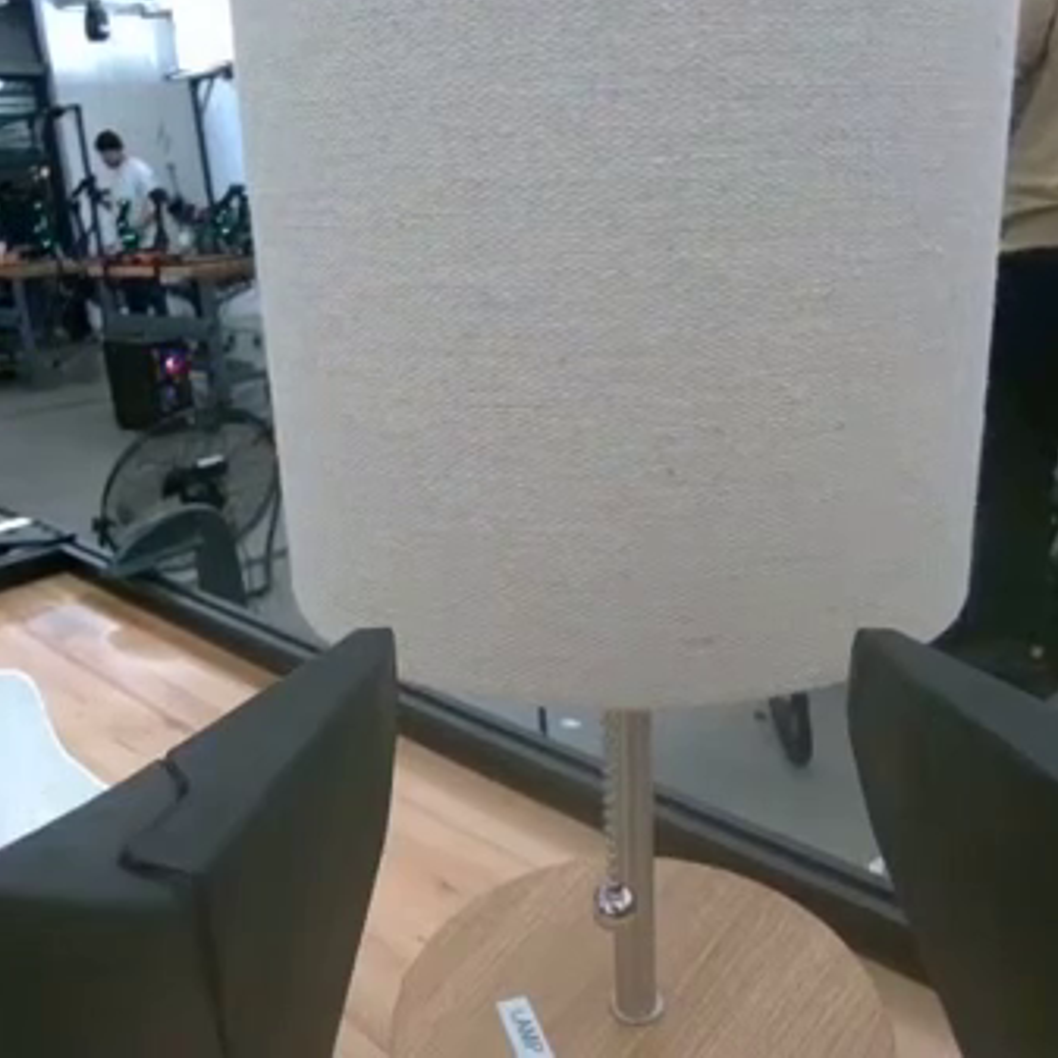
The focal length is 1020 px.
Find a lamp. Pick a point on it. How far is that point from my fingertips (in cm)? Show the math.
Where the fingertips would meet: at (640, 670), depth ≈ 10.9 cm
Lamp: at (623, 145), depth ≈ 17.1 cm
Forward = object depth - fingertip depth = 17.1 - 10.9 = 6.2 cm
Right of the fingertips ≈ 0.3 cm
Down from the fingertips ≈ -7.8 cm
Total distance = √(forward² + right² + down²) = √(6.2² + 0.3² + (-7.8)²) = 10.0 cm
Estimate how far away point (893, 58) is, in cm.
17.0
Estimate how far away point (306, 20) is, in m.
0.175
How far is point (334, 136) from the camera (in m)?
0.180
